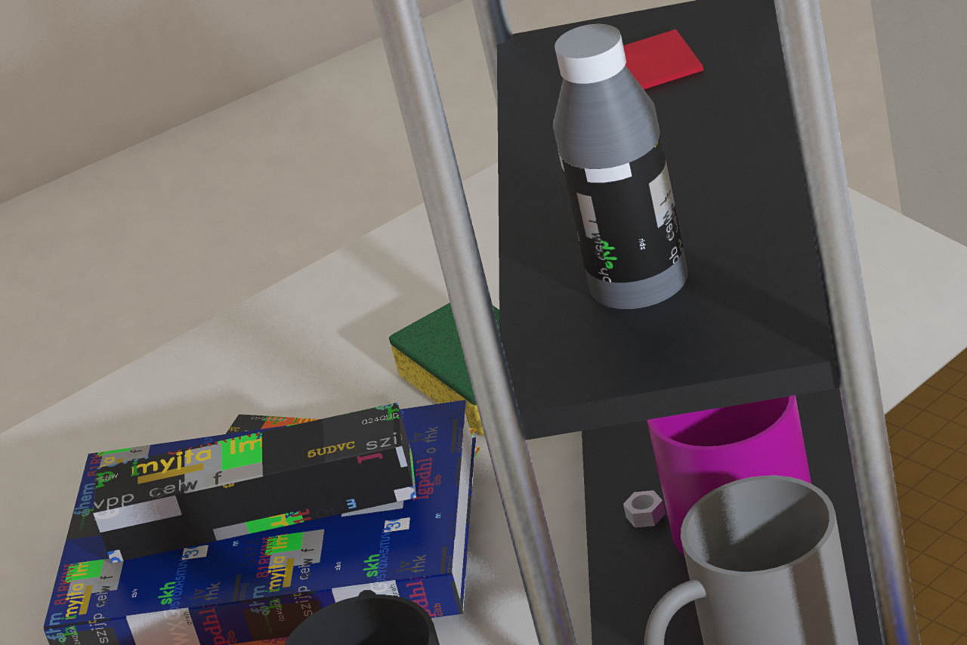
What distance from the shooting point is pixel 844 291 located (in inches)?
47.85

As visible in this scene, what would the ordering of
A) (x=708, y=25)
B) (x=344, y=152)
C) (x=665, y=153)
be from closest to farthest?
(x=665, y=153), (x=708, y=25), (x=344, y=152)

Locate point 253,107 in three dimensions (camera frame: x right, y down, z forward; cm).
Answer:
(-31.5, -29.4, 386.8)

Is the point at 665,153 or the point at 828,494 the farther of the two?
the point at 828,494

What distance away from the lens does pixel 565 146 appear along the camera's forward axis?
1.273 m

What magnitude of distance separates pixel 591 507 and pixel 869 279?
0.890 feet

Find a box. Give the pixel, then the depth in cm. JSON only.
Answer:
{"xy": [254, 482], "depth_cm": 157.8}

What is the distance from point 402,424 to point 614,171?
14.72 inches

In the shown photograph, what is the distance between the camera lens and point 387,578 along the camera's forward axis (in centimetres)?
153.9

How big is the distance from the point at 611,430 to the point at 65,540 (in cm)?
33.8

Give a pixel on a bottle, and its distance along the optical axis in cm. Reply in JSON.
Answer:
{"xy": [616, 174], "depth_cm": 127.1}

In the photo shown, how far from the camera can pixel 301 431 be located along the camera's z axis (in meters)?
1.602

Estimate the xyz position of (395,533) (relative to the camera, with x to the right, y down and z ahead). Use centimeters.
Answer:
(-4.9, 11.7, 157.0)

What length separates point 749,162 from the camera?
1.396m

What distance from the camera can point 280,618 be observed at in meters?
1.555

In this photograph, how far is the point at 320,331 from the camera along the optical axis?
183.5 centimetres

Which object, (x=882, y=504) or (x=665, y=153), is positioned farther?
(x=665, y=153)

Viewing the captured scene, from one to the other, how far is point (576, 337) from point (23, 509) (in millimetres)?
557

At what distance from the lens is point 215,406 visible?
1789mm
